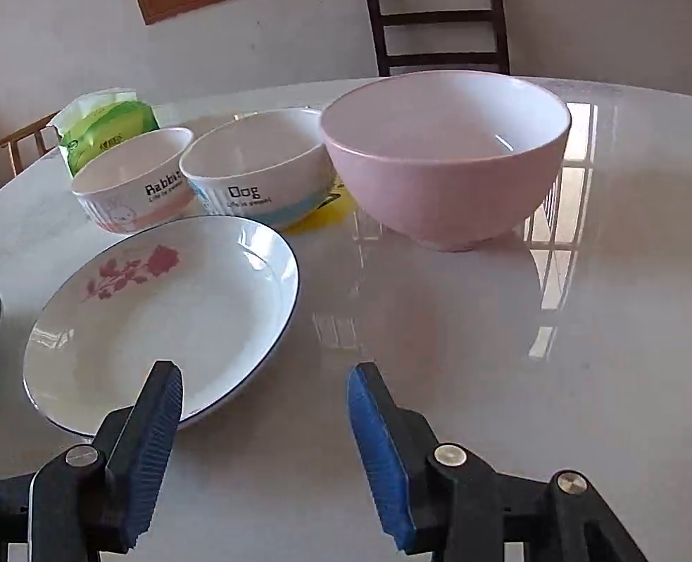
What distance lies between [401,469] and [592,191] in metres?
0.296

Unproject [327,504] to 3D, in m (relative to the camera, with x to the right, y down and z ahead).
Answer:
(-0.004, 0.089, 0.157)

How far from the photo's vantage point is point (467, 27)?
3.034 ft

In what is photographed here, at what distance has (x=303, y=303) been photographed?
0.248 meters

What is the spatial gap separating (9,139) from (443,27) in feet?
4.853

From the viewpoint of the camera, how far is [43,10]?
3.414ft

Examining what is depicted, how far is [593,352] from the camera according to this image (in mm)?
191

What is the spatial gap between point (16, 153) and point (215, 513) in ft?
5.319

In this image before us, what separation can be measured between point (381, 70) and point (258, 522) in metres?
1.076

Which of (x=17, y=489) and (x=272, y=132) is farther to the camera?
(x=272, y=132)

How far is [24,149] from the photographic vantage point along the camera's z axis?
4.307 ft

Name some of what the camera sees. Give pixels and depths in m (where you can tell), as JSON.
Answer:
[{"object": "pink bowl", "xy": [449, 156]}, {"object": "rabbit bowl", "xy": [132, 191], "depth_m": 0.284}, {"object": "dog bowl", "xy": [259, 177], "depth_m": 0.251}, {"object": "white floral plate", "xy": [167, 311], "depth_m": 0.257}]

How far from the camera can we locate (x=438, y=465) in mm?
77

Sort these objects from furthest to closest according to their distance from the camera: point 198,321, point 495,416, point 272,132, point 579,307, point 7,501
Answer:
point 272,132, point 198,321, point 579,307, point 495,416, point 7,501

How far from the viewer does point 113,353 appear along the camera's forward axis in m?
0.234

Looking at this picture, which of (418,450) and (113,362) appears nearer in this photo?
(418,450)

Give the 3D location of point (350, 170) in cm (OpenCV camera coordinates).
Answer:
(0.3, -5.6, 21.6)

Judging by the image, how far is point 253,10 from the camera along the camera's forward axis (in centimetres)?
100.2
